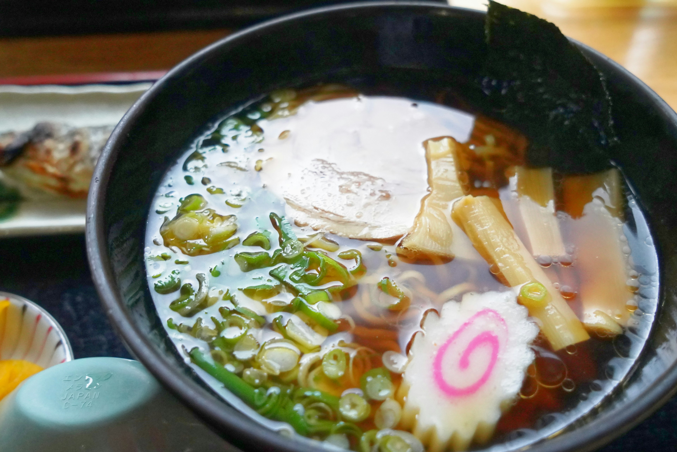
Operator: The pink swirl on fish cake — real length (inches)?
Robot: 1.1 inches
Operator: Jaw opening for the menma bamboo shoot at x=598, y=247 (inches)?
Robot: 0.7 inches
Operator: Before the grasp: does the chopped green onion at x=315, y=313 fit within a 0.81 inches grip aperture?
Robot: yes
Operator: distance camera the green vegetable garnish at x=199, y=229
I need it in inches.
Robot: 9.0 inches
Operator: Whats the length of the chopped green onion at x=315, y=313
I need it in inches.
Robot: 0.6 inches
